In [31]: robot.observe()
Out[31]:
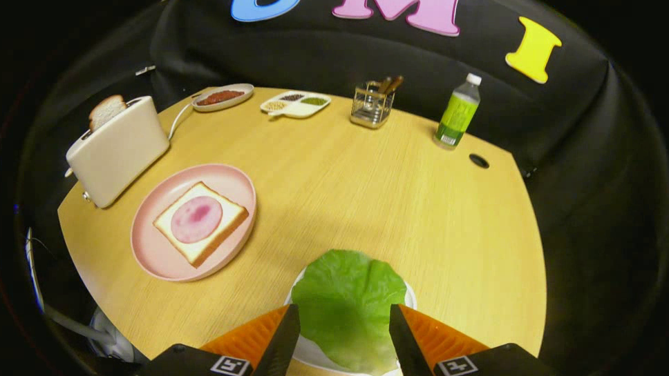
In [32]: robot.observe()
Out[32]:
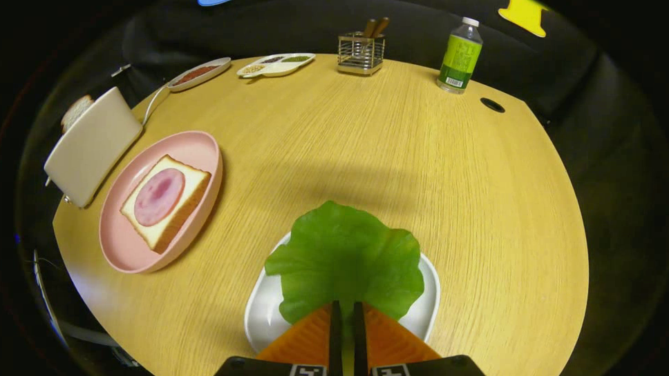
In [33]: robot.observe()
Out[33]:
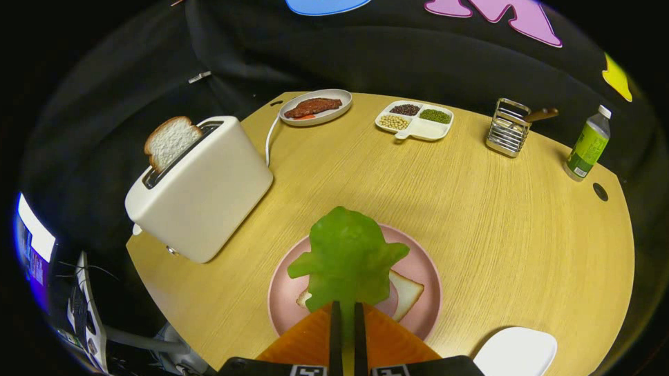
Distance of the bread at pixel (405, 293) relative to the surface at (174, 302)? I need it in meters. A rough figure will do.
I get 0.40m.

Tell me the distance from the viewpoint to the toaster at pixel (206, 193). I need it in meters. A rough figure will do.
0.28m, roughly.

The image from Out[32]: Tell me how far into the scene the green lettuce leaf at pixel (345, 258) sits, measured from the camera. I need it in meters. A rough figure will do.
Estimated at 0.15m.

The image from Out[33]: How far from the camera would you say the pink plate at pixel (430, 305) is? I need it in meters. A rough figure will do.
0.20m or so.

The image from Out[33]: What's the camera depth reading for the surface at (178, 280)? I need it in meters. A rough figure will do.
Roughly 0.31m from the viewpoint.

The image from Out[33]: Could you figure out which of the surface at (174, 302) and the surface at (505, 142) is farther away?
The farther one is the surface at (505, 142).

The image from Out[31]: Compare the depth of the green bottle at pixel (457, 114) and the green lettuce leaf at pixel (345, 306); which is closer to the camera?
The green lettuce leaf is closest.

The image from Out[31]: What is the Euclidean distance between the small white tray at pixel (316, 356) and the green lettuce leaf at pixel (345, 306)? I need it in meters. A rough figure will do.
They're about 0.06m apart.

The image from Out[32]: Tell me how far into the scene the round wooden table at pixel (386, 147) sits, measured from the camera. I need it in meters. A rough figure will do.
About 0.27m.

